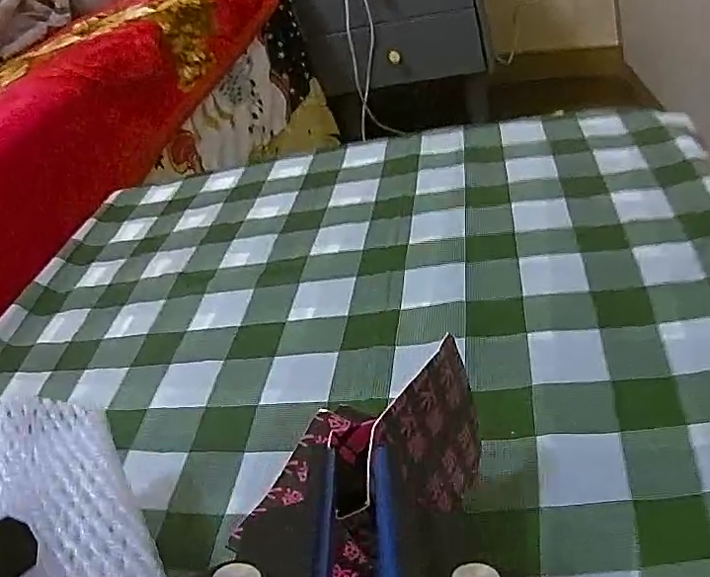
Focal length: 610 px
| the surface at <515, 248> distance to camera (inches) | 12.3 |
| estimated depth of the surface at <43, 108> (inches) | 18.7 |
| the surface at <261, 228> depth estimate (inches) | 15.8 |
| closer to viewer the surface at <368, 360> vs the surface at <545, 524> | surface at <545, 524> |
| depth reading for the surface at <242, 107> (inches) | 32.1 |
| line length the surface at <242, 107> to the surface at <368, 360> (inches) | 25.0 |
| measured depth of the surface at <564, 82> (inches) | 51.4 |
